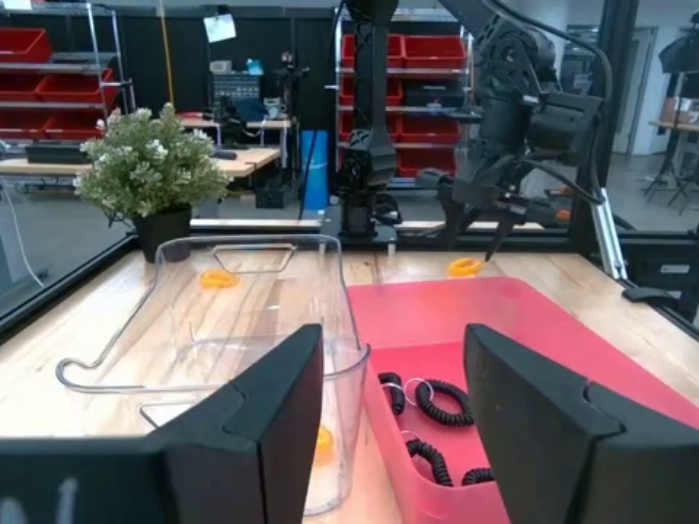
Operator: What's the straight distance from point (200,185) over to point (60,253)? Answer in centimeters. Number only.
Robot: 284
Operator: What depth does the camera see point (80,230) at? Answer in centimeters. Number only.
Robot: 344
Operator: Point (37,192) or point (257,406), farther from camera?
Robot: point (37,192)
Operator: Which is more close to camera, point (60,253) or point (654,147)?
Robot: point (60,253)
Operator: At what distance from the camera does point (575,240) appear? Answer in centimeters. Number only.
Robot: 77
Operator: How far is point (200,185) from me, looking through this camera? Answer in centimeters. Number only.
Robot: 67
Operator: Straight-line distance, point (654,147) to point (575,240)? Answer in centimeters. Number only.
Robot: 374
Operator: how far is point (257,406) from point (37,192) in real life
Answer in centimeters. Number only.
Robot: 440
